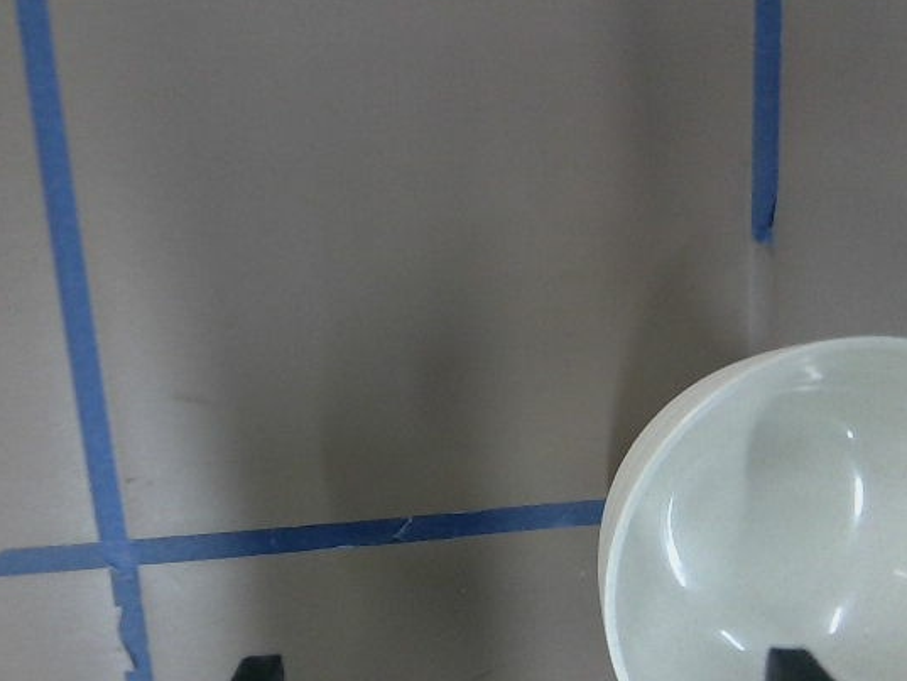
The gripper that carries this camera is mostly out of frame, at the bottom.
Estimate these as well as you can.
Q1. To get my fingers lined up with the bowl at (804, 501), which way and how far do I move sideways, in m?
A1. Close to 0.12 meters right.

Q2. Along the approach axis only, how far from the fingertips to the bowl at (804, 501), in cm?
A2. Close to 14 centimeters.

